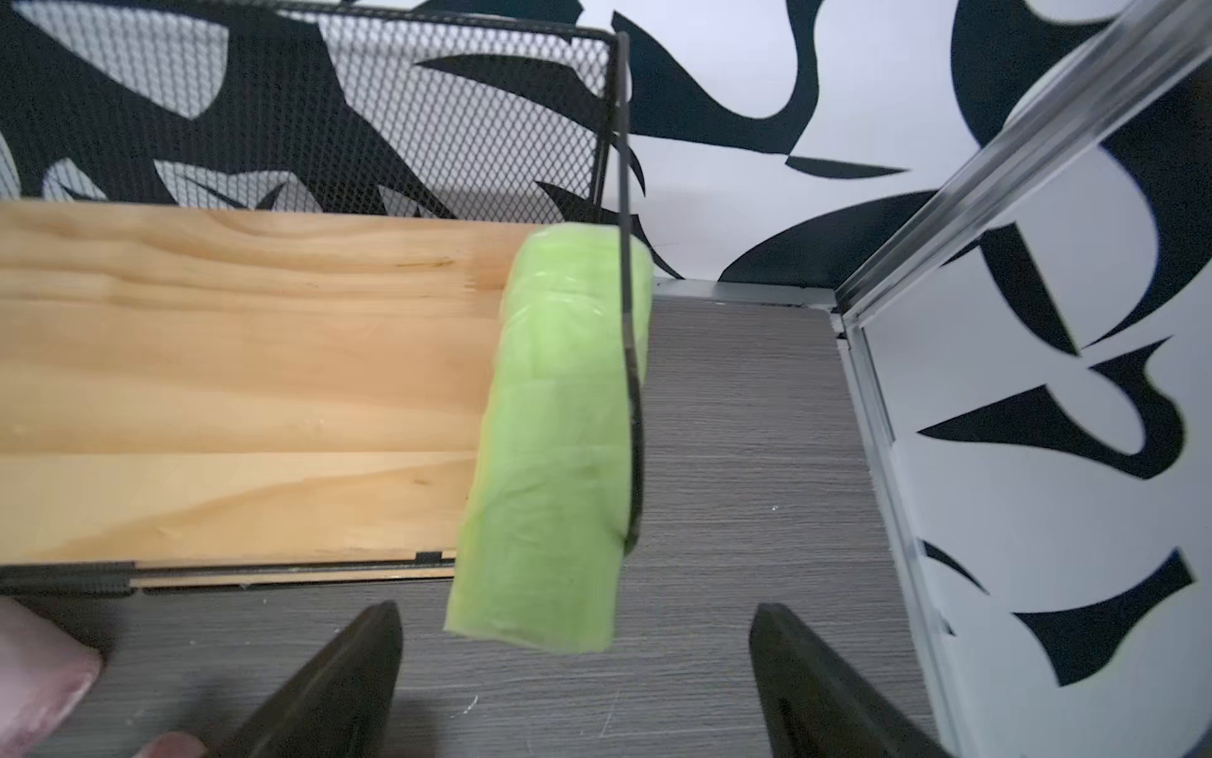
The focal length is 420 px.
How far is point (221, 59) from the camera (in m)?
0.270
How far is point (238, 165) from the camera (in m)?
0.335
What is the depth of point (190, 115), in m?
0.301
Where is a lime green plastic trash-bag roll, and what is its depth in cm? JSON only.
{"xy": [549, 501], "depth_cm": 12.0}
